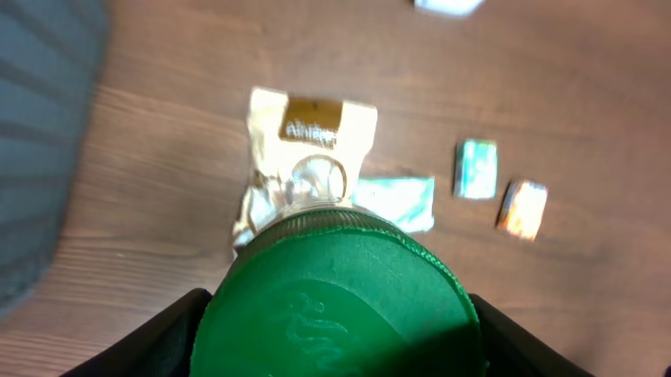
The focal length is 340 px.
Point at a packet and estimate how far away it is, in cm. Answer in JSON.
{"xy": [310, 132], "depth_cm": 40.2}
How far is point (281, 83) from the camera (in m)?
0.429
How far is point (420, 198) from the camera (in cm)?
44.8
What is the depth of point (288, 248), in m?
0.073
